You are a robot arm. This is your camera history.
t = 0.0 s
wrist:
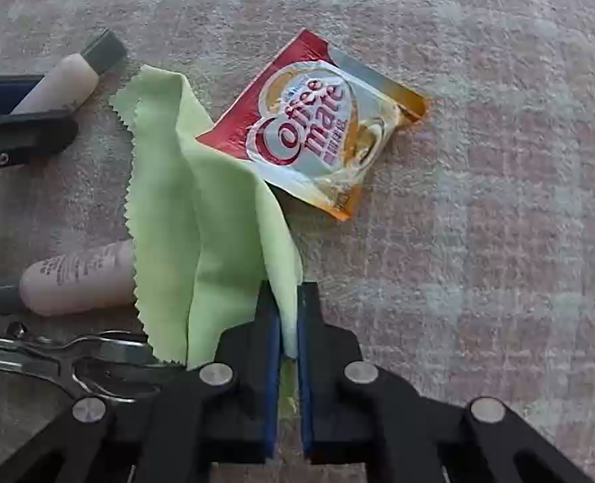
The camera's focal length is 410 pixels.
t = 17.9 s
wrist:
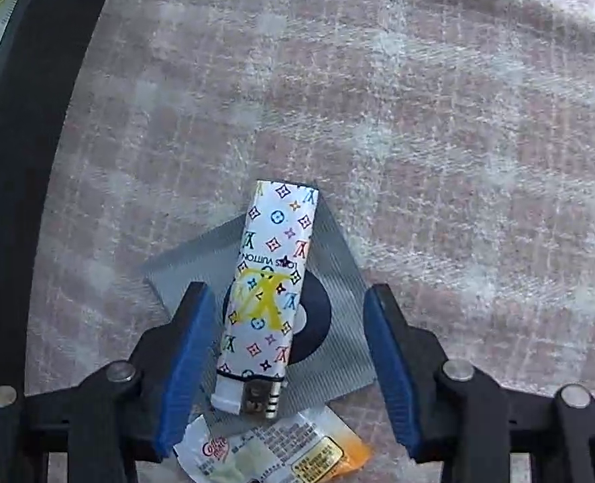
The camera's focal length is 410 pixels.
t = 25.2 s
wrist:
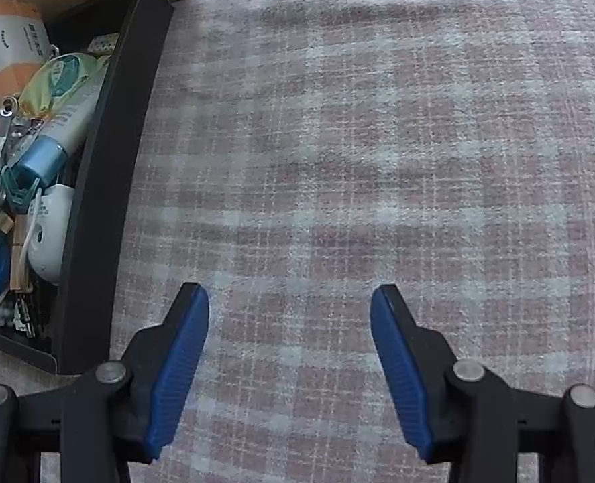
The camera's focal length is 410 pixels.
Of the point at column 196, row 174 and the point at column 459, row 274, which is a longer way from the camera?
point at column 196, row 174

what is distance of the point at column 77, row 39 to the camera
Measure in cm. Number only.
34.0

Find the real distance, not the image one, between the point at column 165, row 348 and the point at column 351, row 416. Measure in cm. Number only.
15.0

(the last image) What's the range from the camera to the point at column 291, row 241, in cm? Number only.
24.2

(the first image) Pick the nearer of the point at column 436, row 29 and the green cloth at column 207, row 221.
green cloth at column 207, row 221

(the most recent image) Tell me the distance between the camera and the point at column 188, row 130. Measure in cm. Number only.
28.7

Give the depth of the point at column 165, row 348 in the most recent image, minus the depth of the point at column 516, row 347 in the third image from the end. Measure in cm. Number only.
-3.9

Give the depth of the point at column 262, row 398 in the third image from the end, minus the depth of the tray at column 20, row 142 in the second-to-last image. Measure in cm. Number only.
-6.7

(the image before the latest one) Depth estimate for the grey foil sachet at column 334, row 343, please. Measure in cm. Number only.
13.4

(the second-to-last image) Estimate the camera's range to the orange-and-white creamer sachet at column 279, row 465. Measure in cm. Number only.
13.9

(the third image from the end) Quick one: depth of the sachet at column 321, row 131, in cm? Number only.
12.9

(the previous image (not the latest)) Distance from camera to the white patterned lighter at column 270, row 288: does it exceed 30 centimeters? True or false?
False.

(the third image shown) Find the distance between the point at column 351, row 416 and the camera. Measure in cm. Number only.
20.9

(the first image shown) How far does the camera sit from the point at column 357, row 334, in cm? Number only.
13.4

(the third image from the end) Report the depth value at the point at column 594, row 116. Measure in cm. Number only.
13.8

